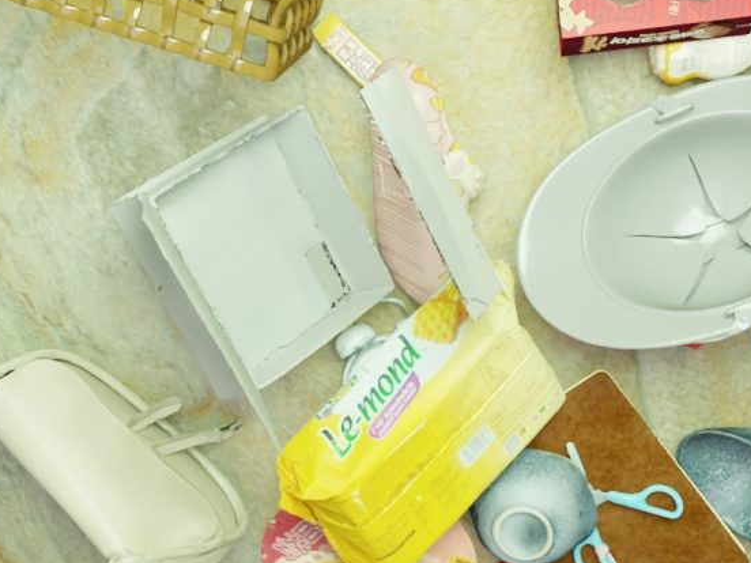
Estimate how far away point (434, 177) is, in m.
0.904
